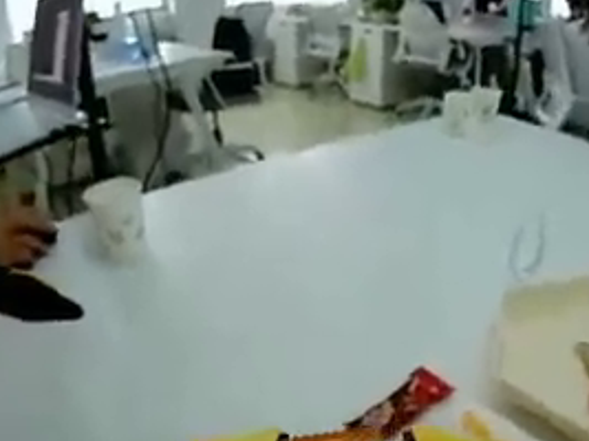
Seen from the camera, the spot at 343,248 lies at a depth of 558 millimeters.
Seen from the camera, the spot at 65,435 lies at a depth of 317 millimeters.
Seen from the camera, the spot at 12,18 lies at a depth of 3476 millimeters.
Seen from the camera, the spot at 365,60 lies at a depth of 3955 millimeters.
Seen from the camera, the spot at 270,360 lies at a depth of 397 millimeters.
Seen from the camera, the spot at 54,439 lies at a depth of 313 millimeters.
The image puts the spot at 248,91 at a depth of 2367 millimeters.
